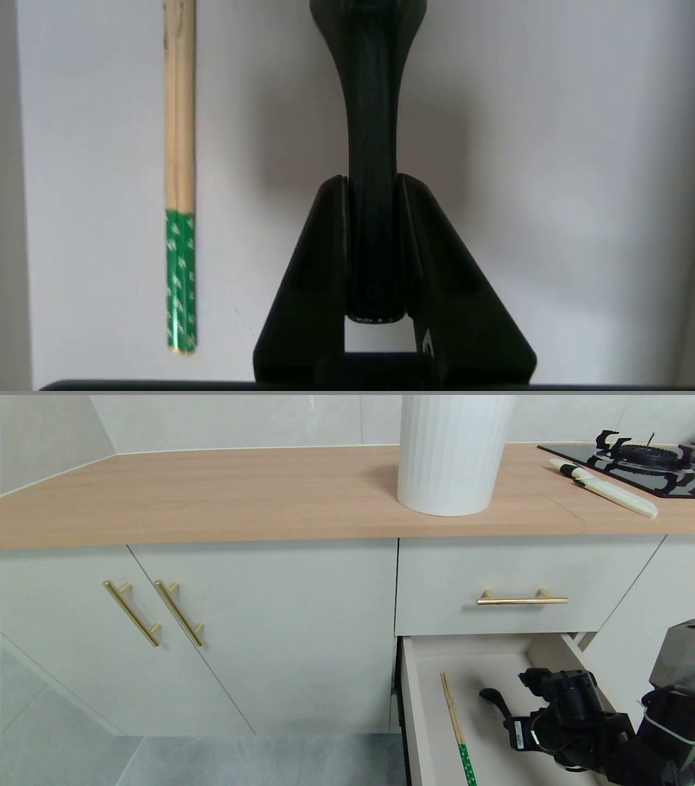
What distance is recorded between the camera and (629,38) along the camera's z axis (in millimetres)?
157

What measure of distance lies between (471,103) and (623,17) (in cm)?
7.5

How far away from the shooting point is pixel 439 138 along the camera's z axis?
0.164m

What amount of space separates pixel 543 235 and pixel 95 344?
233 millimetres

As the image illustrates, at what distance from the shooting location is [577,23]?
15.7 cm

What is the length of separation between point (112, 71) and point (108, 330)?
0.131m

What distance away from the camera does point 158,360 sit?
0.603 feet

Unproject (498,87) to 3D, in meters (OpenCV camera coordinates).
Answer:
(0.069, -0.048, 0.161)

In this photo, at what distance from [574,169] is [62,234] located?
9.94 inches

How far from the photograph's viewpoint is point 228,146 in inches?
6.65

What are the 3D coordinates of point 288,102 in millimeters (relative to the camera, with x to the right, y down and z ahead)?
(-27, -42, 165)

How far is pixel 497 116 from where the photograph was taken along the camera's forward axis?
162 mm

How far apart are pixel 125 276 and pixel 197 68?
111 mm

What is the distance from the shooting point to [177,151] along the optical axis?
6.63 inches

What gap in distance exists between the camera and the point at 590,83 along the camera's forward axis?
0.521 ft

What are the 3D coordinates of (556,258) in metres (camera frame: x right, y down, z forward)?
(0.099, 0.031, 0.166)

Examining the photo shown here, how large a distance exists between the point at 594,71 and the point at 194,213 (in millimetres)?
196

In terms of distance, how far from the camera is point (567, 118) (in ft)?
0.527
